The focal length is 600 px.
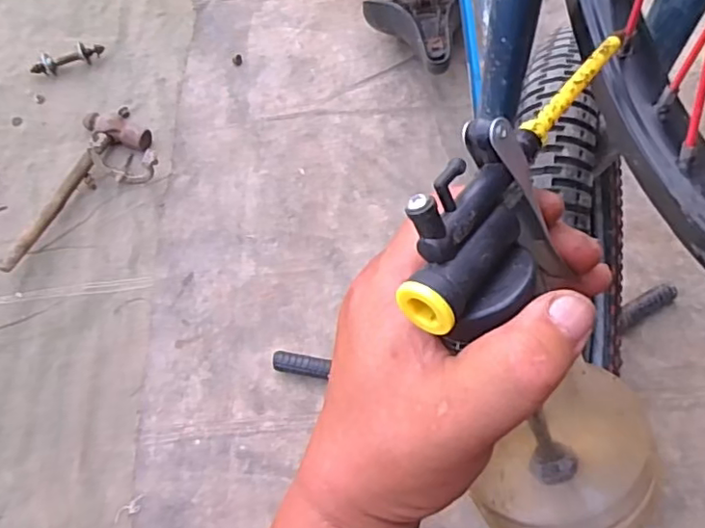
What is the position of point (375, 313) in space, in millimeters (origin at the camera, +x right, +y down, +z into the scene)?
(8, 17, 211)

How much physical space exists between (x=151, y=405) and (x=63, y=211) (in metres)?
0.35

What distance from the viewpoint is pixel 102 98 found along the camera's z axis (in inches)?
41.81

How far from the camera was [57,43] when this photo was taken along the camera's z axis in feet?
3.64

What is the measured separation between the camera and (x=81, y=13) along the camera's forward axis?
45.40 inches

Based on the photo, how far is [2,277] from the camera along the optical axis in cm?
94.0

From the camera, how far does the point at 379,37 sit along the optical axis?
1077mm

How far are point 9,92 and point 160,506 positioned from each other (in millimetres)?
784

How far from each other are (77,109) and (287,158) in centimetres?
39.1

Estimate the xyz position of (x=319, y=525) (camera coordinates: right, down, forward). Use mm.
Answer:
(-12, 94, 217)

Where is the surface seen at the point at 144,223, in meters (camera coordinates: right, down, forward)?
(-0.337, -0.068, 0.972)

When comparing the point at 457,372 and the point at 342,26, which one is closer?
the point at 457,372

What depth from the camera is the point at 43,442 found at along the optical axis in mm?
840

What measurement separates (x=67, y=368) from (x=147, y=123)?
1.405 feet

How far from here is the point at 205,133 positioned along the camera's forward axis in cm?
102.8

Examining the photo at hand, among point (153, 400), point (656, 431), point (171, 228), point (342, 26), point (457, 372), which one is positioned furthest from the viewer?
point (342, 26)

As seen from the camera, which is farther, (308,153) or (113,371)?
(308,153)

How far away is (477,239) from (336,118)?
86.2 centimetres

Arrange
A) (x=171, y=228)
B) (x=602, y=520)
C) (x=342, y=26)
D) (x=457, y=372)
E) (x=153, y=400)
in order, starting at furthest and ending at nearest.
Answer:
1. (x=342, y=26)
2. (x=171, y=228)
3. (x=153, y=400)
4. (x=602, y=520)
5. (x=457, y=372)

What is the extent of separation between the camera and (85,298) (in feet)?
3.07

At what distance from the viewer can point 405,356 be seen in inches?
7.96

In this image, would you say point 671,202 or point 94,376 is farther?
point 94,376

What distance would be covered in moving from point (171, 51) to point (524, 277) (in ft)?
3.54
